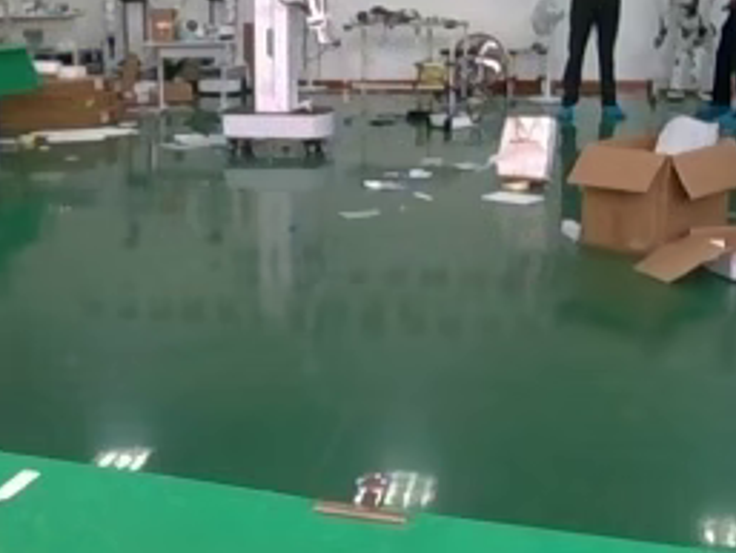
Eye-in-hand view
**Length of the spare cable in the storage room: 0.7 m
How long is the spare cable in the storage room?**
The spare cable in the storage room is 0.7 m long.

**I'd like the distance from the camera to the point at (193, 414). Round it.**
Around 2.7m.

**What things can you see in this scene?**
Cardboard boxes, a white column on a wheeled base, tables, scattered scraps, people's legs, green floor

**What's the z-distance of the glossy green floor at pixel (439, 342) from the camera? Round it.**
3.2m from the camera.

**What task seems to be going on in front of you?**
Unclear, possibly unpacking in a workshop

**How far does the point at (611, 299) lie from the point of view of this shot? Round it.**
It's roughly 3.5m from the lens.

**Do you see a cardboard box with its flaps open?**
Yes, on the right

**Okay, the point at (422, 216) versus the point at (396, 153): which one's closer to the camera?**
The point at (422, 216) is closer to the camera.

